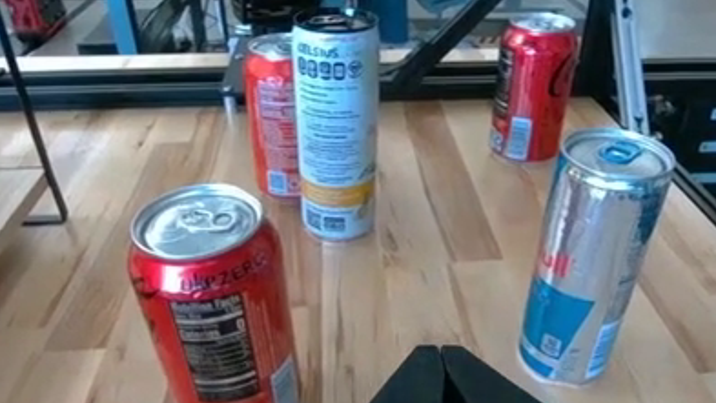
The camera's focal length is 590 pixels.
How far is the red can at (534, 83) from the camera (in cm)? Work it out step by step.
True size ≈ 12.3 cm
Edges: (527, 159), (541, 13)
Size in pixels = √((541 − 527)² + (159 − 13)²) = 147 px
Distance = focal length × true size / size in pixels = 590 × 12.3 / 147 = 49.4 cm
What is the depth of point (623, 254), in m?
0.28
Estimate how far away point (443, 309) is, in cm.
39.3
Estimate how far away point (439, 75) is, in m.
0.69
